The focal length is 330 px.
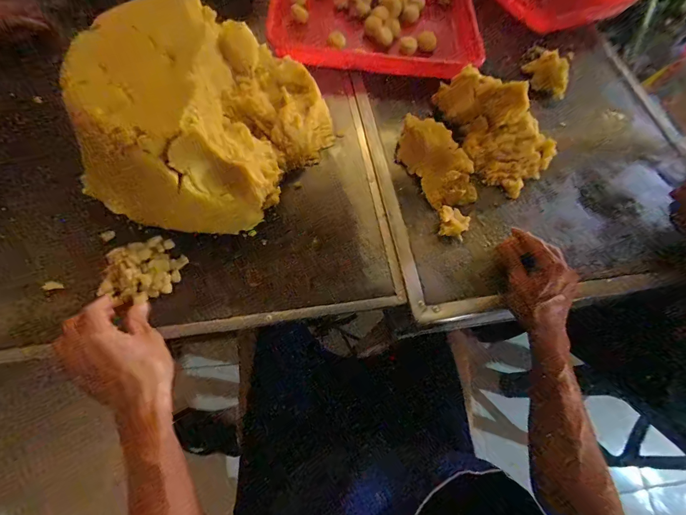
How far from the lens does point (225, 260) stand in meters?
0.468

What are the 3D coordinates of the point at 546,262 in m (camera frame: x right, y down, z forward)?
(0.268, 0.006, 0.430)

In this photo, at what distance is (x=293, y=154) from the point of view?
1.687ft

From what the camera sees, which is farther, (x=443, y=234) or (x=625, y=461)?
(x=625, y=461)

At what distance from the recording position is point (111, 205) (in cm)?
42.9

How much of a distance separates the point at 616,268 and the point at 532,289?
0.628ft

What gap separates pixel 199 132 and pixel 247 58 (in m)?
0.214

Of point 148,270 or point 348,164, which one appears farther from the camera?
point 348,164

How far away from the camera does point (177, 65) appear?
40.0cm

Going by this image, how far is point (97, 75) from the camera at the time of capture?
0.388 metres

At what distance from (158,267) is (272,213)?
17.1cm

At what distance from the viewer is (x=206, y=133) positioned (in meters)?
0.389

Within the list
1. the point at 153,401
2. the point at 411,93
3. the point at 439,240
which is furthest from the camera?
the point at 411,93

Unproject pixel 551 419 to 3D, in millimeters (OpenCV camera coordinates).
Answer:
(263, 203, 411)

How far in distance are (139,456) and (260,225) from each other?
302 millimetres

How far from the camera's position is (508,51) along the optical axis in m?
0.779

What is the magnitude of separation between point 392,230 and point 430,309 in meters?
0.129

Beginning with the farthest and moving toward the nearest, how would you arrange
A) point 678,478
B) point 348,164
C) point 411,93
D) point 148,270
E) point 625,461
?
point 625,461 → point 678,478 → point 411,93 → point 348,164 → point 148,270

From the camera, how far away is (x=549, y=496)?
401 millimetres

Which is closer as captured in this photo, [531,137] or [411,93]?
[531,137]

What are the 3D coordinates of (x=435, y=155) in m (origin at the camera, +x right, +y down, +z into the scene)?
(0.148, -0.163, 0.521)

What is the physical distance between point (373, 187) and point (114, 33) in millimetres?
399

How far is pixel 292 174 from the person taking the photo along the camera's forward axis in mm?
520
